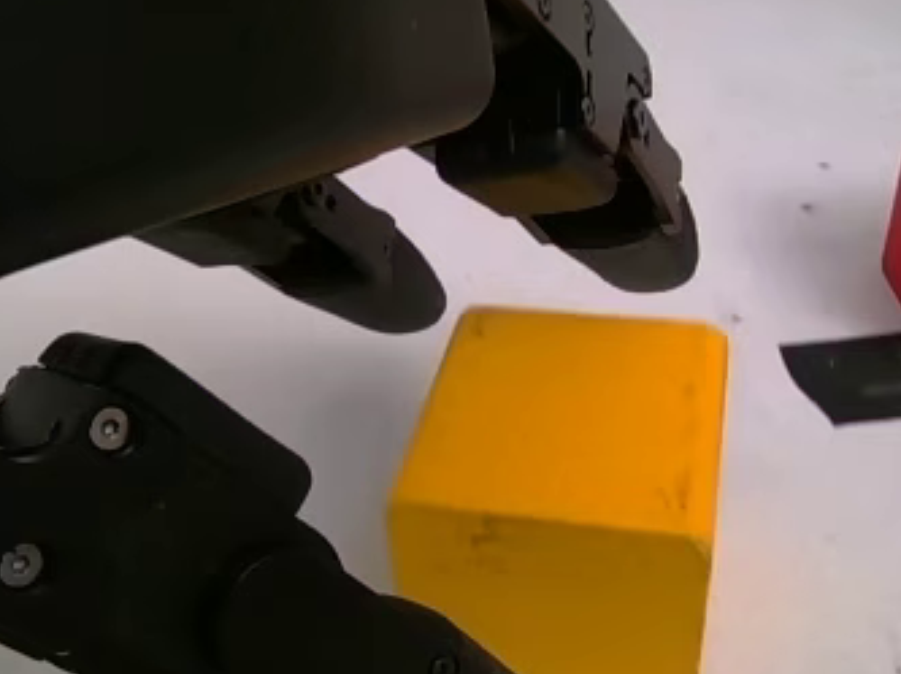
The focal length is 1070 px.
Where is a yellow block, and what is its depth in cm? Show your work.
Pixel: (561, 472)
Endpoints: (394, 492), (711, 529)
Size in the image = sqrt((711 - 394)^2 + (529 - 492)^2) = 319 px
Real size: about 4.5 cm
Depth = focal length * real size / size in the image = 1070 * 4.5 / 319 = 15.1 cm
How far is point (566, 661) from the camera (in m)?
0.17
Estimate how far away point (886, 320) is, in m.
0.25
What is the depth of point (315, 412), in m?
0.25
